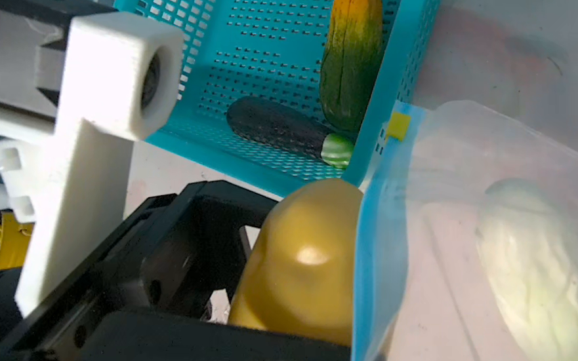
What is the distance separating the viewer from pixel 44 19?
121 millimetres

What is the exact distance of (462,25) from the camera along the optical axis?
35.8cm

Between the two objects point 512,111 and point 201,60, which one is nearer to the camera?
point 512,111

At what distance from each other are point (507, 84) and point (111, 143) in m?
0.297

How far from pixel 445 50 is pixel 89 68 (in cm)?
31.7

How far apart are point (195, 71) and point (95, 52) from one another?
1.451ft

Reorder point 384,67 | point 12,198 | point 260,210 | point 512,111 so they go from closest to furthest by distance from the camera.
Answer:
1. point 12,198
2. point 260,210
3. point 384,67
4. point 512,111

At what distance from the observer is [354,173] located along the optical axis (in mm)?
278

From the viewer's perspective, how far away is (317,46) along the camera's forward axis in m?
0.452

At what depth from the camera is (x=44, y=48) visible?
123mm

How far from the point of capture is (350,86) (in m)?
0.340

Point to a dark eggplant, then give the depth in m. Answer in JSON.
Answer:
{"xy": [280, 132], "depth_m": 0.410}

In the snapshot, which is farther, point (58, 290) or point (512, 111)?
point (512, 111)

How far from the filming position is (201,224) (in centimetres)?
18.4

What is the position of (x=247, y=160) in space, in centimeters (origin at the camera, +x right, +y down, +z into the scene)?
(-2.9, -1.5, 35.4)

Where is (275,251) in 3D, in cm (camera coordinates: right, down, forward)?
(-0.3, 2.0, 14.1)

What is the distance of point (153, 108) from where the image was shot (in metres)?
0.130

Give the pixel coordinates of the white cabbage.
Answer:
[558, 303]

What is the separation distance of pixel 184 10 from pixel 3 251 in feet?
1.026
